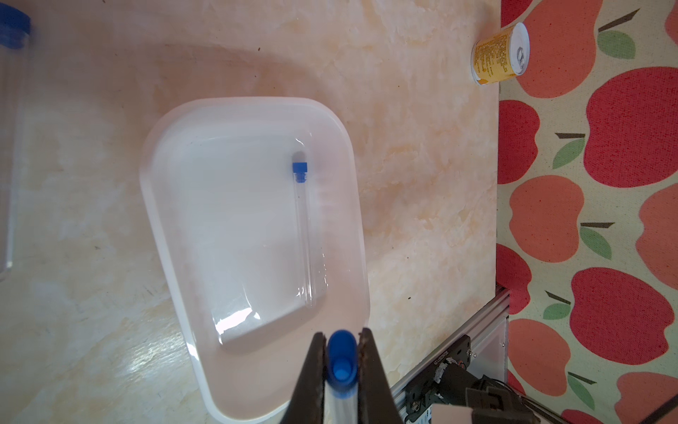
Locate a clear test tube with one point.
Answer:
(342, 370)

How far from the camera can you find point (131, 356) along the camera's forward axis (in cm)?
20.1

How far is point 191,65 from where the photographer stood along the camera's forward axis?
0.669 feet

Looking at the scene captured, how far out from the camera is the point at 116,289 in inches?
7.52

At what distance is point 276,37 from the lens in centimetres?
24.0

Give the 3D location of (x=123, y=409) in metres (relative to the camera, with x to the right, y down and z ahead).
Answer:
(-0.180, 0.161, 0.201)

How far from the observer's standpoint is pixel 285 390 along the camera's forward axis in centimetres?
22.0

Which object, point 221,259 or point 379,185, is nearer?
point 221,259

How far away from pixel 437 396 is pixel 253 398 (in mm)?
400

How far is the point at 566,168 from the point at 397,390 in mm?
536

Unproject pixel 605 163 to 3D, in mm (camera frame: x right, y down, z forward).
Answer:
(515, -79, 450)

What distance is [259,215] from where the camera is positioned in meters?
0.245

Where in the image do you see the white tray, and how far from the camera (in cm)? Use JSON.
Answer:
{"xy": [154, 205], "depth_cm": 14.6}

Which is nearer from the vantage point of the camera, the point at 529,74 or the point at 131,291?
the point at 131,291

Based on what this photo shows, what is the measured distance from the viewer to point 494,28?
1.535 ft

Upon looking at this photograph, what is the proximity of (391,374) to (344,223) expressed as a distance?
295 millimetres

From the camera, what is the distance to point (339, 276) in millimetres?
284

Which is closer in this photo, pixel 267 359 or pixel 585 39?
pixel 267 359

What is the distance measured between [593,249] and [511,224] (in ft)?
0.487
